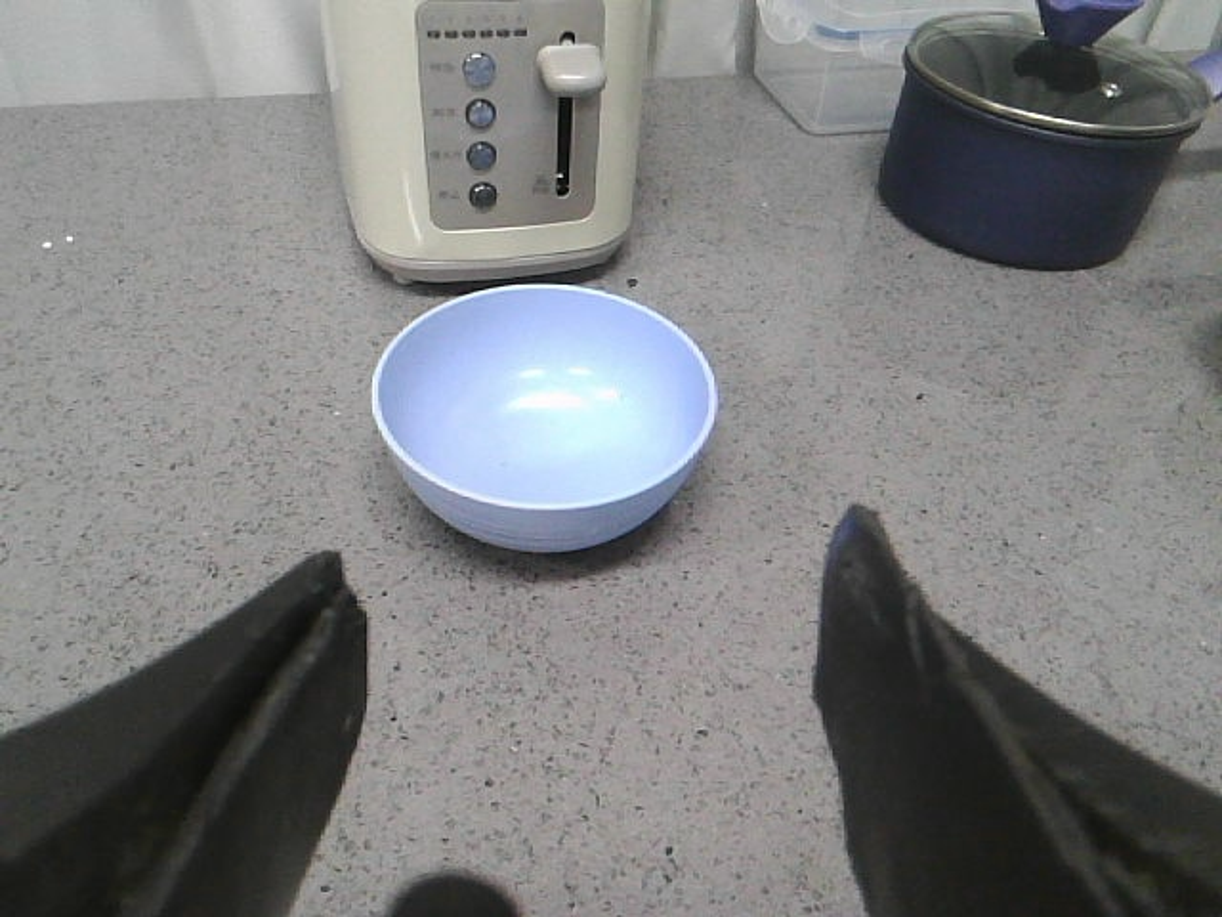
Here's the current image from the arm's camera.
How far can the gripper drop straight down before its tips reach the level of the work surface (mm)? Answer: 189 millimetres.
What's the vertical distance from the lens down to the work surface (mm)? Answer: 292 millimetres.
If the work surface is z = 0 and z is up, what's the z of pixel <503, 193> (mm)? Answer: 62 millimetres.
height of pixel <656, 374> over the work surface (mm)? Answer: 36 millimetres.
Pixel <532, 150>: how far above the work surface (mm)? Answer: 84 millimetres.
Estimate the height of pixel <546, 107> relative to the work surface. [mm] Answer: 104 millimetres.
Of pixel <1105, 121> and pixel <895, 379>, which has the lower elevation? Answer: Pixel <895, 379>.
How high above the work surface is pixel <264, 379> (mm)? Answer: 0 millimetres.
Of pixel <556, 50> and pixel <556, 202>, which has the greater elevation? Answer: Pixel <556, 50>.
